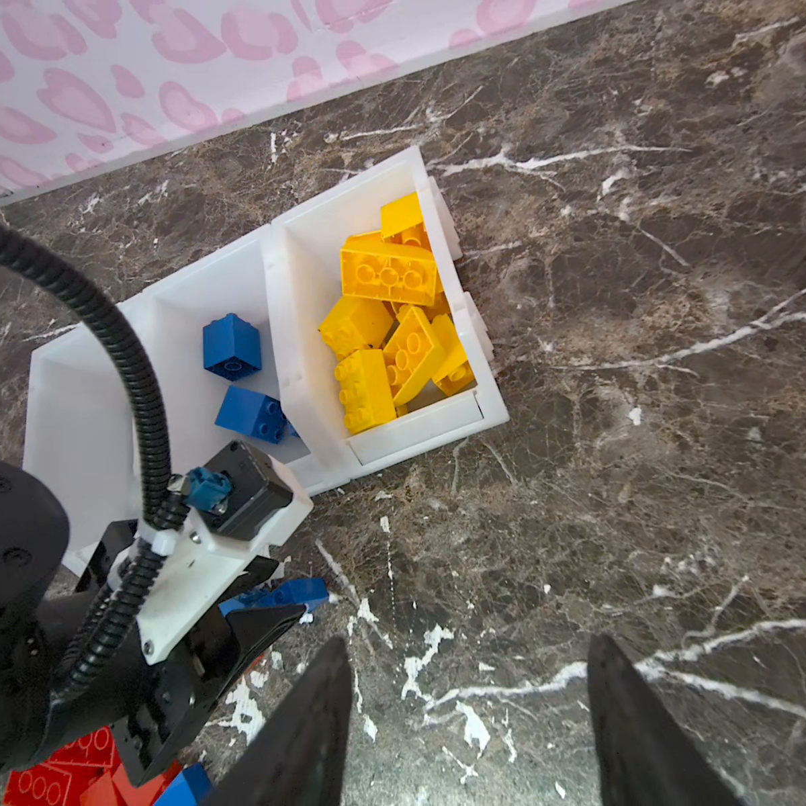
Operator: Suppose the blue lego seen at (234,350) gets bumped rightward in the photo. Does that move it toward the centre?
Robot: yes
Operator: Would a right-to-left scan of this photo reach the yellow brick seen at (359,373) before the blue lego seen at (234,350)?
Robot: yes
